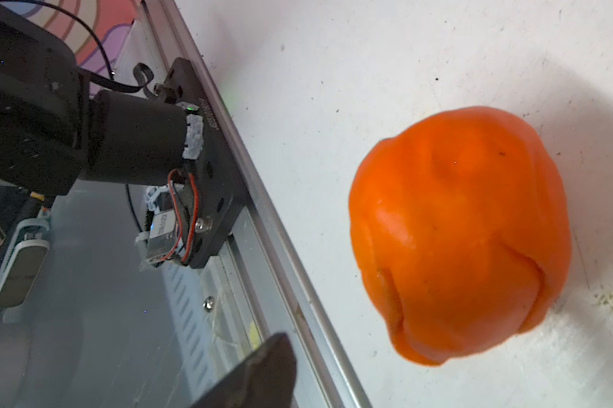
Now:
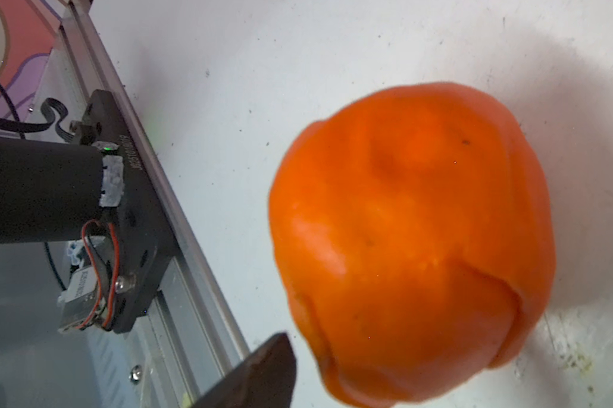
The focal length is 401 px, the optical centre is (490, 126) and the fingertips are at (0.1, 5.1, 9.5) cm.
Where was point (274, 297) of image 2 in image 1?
[339, 243]
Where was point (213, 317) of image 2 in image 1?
[280, 258]
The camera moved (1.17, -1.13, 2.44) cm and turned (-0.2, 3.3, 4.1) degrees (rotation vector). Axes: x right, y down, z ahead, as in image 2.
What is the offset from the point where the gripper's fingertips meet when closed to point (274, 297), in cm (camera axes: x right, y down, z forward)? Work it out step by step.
Match in image 1: (339, 243)
Lens distortion: small
Without the rotation = (339, 243) rotated by (0.2, -3.3, -4.1) degrees = (321, 256)
Shift in x = 321 - 274 = 47 px
Pixels from centre = 321 - 490 = -169 px
Depth = (focal length * move right - pixels from centre * move ahead) / shift = (401 * 1.17 - (-169) * 2.44) / 47 = (469.17 - (-412.36)) / 47 = 881.53 / 47 = 18.8 cm
Right of the camera ~ -10.2 cm
Down from the camera ~ 7.4 cm
Offset = (right, down, depth) - fingertips = (-10.2, 7.4, 18.8) - (0.1, 5.1, 9.5) = (-10.3, 2.3, 9.3) cm
Would closing now pinch that exact spot? no
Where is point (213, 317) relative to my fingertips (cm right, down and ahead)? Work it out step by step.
Match in image 1: (280, 258)
Lens distortion: small
Without the rotation = (280, 258) rotated by (0.2, -3.3, -4.1) degrees = (260, 277)
Shift in x = 260 - 213 = 47 px
Pixels from centre = 260 - 490 = -230 px
Depth = (focal length * move right - pixels from centre * move ahead) / shift = (401 * 1.17 - (-230) * 2.44) / 47 = (469.17 - (-561.2)) / 47 = 1030.37 / 47 = 21.9 cm
Right of the camera ~ -15.1 cm
Down from the camera ~ 9.8 cm
Offset = (right, down, depth) - fingertips = (-15.1, 9.8, 21.9) - (0.1, 5.1, 9.5) = (-15.2, 4.7, 12.4) cm
Would closing now pinch that exact spot? no
